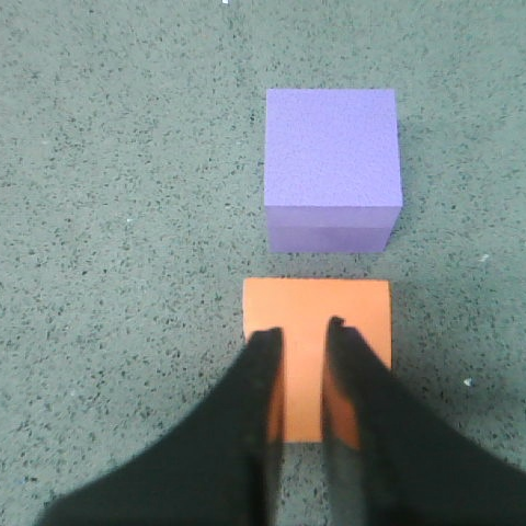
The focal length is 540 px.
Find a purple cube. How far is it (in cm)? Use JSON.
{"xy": [332, 199], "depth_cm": 23.1}
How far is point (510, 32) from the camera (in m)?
0.337
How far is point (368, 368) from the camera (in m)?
0.093
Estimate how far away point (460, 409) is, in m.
0.258
